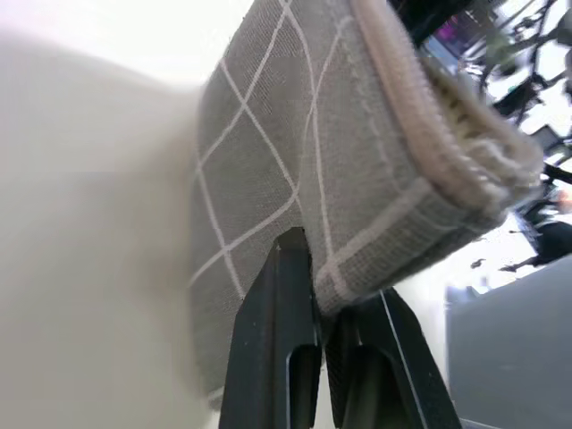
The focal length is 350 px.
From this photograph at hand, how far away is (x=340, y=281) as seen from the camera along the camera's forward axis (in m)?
0.06

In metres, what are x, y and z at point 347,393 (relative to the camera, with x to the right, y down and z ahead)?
(0.011, 0.032, 0.064)

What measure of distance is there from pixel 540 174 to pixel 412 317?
3.4 cm

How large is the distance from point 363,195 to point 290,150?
48mm

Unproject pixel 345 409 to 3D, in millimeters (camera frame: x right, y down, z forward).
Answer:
(11, 36, 65)

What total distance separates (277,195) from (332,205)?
42mm

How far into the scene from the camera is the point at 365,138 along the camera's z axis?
61mm

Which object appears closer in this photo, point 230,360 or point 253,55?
point 230,360

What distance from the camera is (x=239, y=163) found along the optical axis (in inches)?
4.89

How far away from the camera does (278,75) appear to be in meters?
0.11

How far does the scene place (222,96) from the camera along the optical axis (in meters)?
0.13

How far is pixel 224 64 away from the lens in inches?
5.28

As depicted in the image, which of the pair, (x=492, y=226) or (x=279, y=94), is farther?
(x=279, y=94)

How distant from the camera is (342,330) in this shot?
0.203ft

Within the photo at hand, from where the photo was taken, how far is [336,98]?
0.07 m

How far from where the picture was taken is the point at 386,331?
0.06 meters

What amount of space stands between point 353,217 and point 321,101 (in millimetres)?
29

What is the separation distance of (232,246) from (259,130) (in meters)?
0.04

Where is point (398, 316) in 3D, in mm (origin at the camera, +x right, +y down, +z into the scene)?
(20, 18, 63)
